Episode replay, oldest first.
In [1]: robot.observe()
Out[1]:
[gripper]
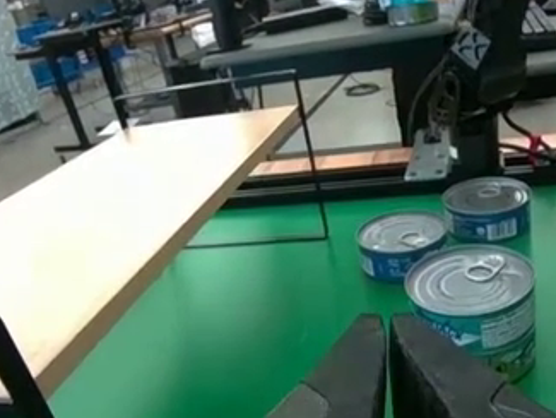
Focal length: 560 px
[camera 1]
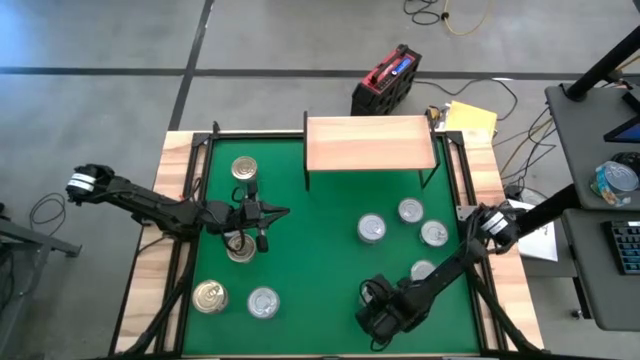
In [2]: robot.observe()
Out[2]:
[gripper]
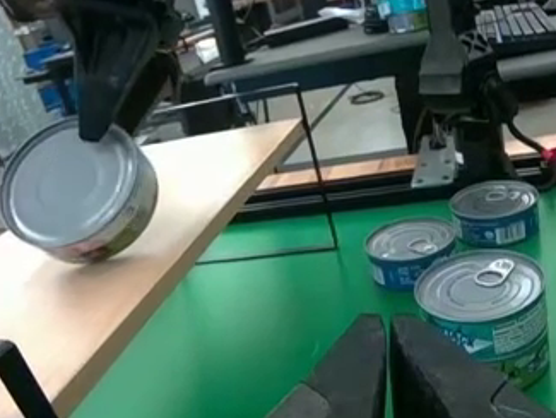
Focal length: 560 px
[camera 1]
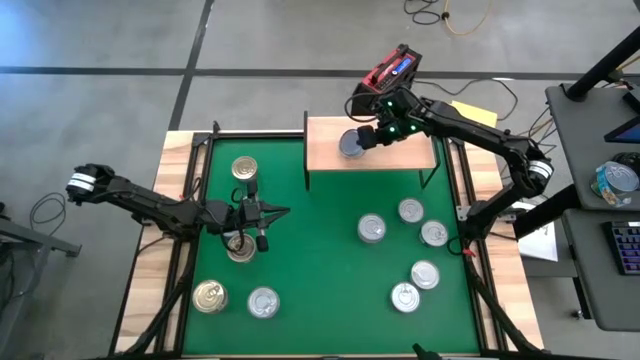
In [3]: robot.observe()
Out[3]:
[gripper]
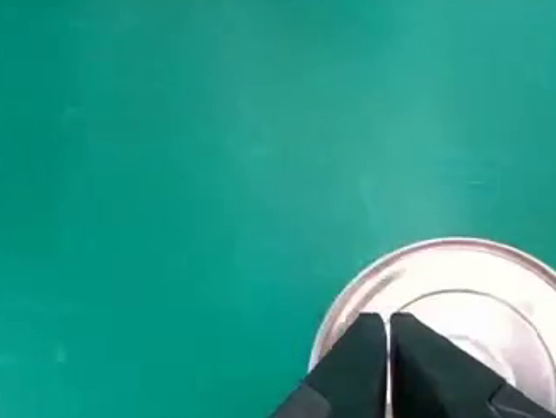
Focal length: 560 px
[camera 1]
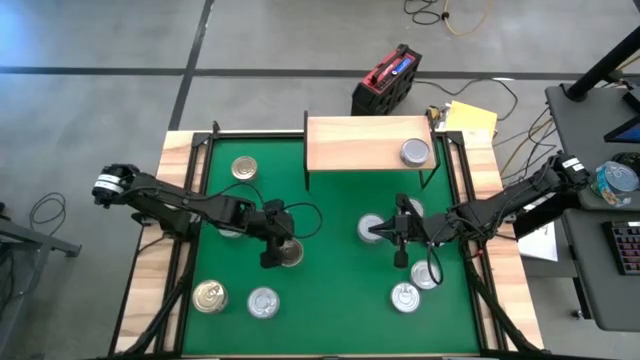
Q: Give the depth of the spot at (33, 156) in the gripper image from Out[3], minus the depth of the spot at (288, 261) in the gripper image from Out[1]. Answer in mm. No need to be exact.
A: -350 millimeters
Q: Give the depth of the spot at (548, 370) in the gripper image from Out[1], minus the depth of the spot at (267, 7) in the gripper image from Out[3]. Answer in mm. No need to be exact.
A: 114 millimeters
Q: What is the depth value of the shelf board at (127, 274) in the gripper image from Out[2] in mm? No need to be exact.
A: Around 315 millimeters
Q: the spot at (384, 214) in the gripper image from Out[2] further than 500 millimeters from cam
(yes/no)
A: Yes
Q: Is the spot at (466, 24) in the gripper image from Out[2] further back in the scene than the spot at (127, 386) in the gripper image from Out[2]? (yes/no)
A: Yes
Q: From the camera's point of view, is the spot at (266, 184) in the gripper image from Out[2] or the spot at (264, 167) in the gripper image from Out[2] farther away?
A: The spot at (266, 184) in the gripper image from Out[2]
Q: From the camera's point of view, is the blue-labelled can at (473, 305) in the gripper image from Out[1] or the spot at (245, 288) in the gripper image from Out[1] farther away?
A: The spot at (245, 288) in the gripper image from Out[1]
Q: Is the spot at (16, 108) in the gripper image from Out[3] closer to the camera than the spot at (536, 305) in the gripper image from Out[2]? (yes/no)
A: Yes
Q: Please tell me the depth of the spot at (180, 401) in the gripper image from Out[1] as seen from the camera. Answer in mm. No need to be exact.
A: Around 413 millimeters
